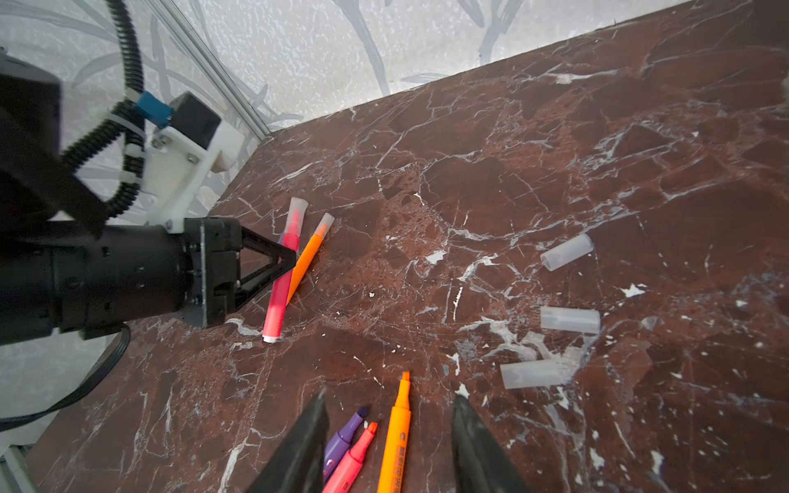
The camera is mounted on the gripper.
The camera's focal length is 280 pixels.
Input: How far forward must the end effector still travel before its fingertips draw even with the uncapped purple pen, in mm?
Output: 71 mm
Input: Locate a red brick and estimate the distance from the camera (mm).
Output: I can't find the red brick in this picture.
